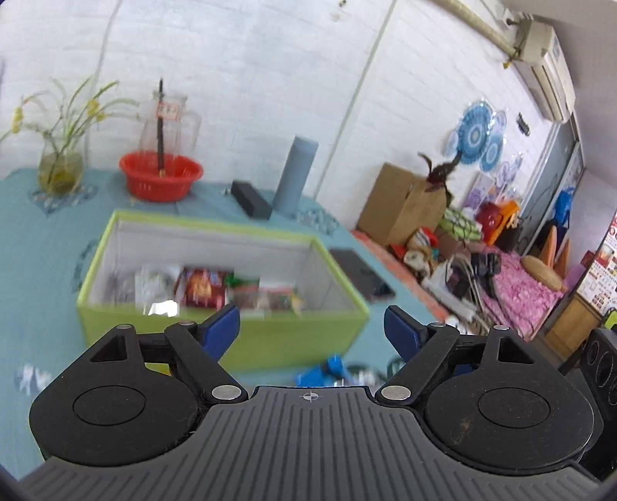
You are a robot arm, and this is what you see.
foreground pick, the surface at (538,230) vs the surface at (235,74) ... The surface at (235,74).
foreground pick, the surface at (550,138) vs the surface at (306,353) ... The surface at (306,353).
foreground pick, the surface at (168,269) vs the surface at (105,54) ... The surface at (168,269).
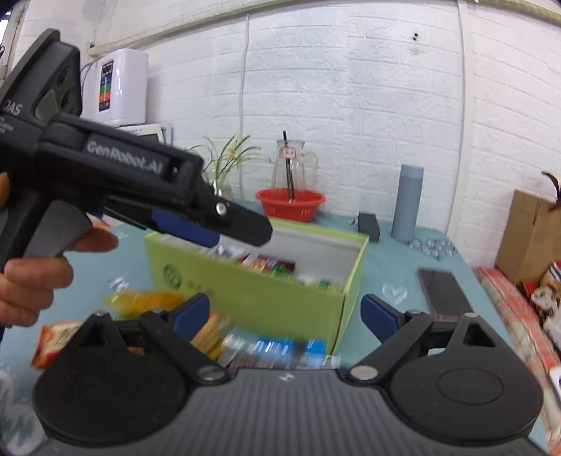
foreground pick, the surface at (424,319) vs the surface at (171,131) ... The surface at (424,319).
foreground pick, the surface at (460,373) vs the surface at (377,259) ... The surface at (460,373).
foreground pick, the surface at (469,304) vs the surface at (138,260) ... The surface at (469,304).
